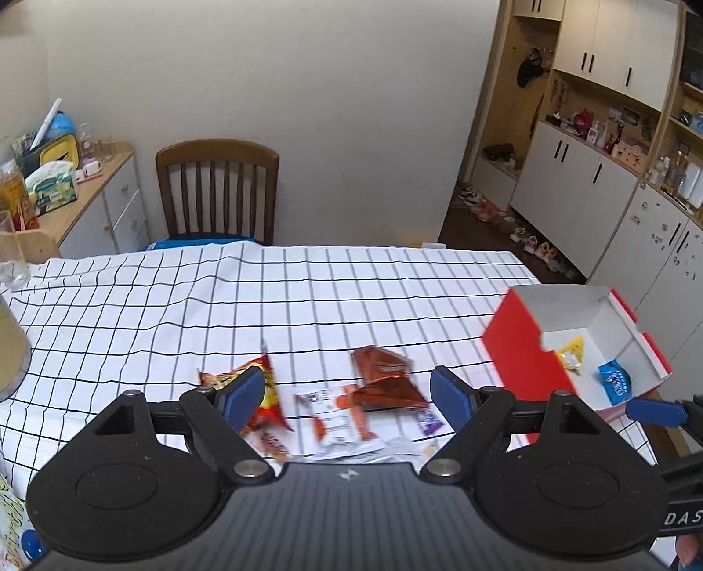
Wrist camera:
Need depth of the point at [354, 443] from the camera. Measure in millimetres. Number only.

304

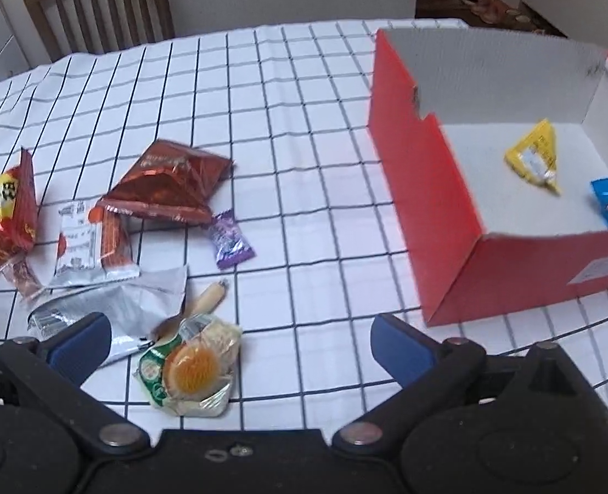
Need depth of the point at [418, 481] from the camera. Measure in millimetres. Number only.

49

